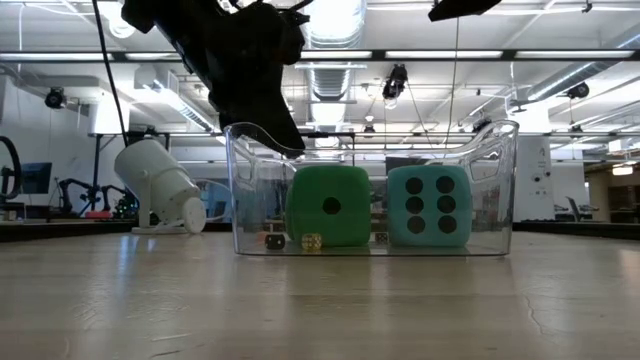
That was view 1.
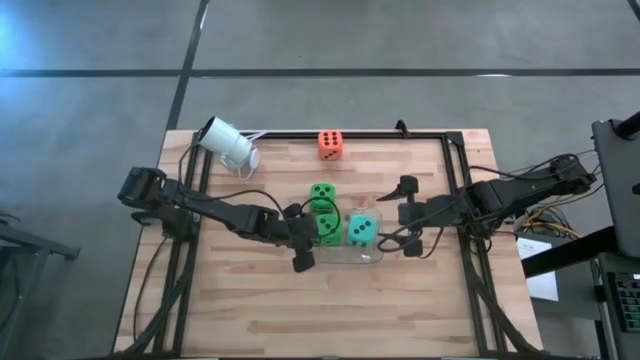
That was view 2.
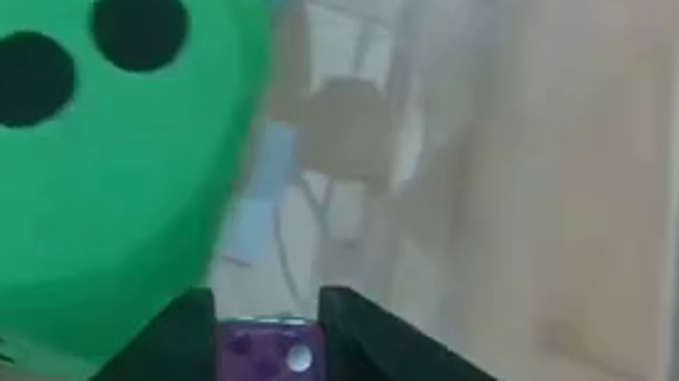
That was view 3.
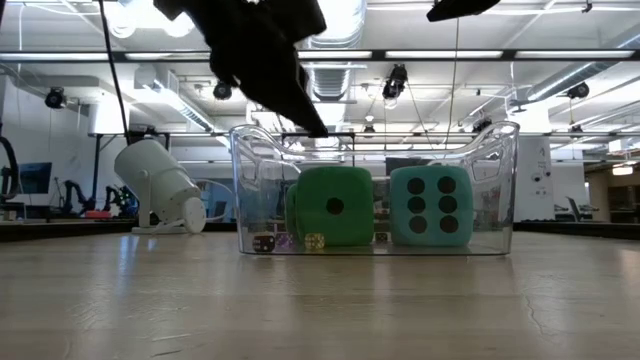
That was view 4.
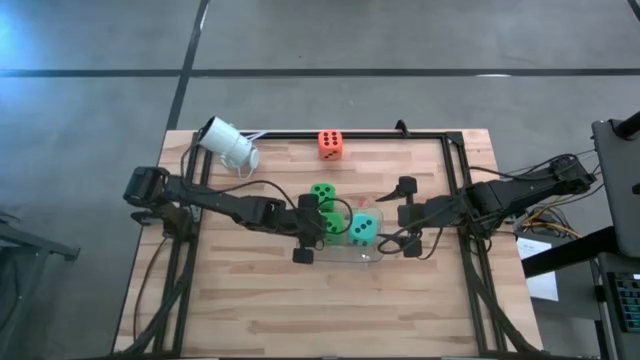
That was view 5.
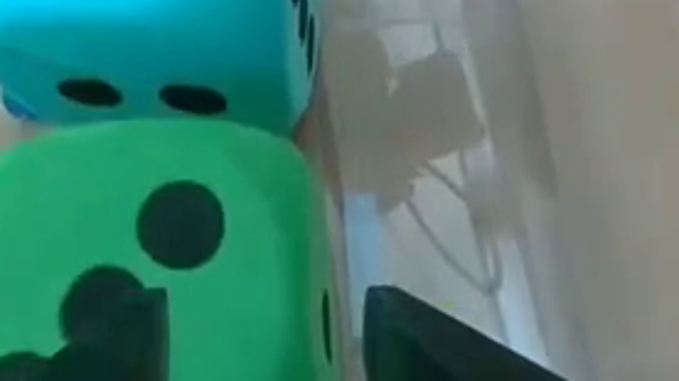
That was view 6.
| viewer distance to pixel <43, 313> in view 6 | 5.6 in |
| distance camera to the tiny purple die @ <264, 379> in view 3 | 3.8 in |
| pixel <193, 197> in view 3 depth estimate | 4.8 in |
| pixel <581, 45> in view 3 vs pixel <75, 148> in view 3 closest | pixel <75, 148> in view 3 |
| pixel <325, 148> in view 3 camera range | 8.8 in |
